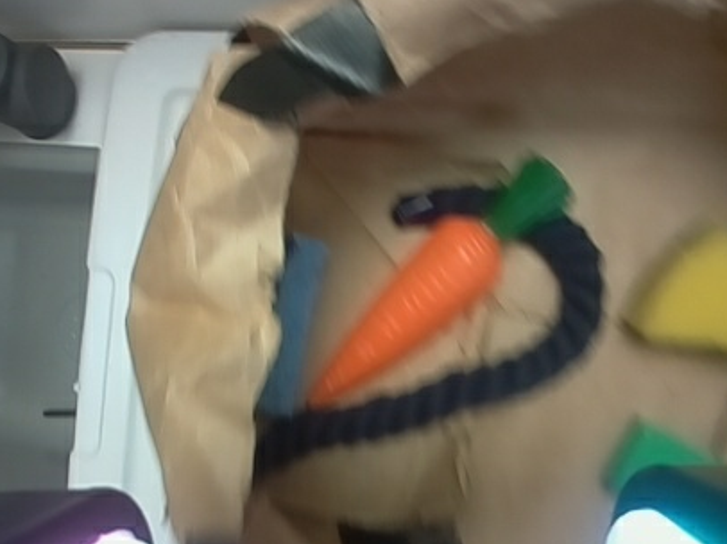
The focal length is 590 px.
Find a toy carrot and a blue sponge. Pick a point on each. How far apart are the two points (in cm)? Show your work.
Toy carrot: pixel (448, 274), depth ≈ 21.5 cm
Blue sponge: pixel (305, 256), depth ≈ 22.2 cm
Offset across the image ≈ 5.3 cm
Depth offset = 22.2 − 21.5 = 0.7 cm
Straight-line distance = √(offset across the image² + depth offset²) = √(5.3² + 0.7²) = 5.3 cm
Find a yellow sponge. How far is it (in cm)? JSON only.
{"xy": [720, 297], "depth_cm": 19.4}
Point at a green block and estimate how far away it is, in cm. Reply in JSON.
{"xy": [649, 444], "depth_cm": 21.8}
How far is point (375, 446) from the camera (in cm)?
23.8
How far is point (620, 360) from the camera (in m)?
0.233
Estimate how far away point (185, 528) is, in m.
0.133
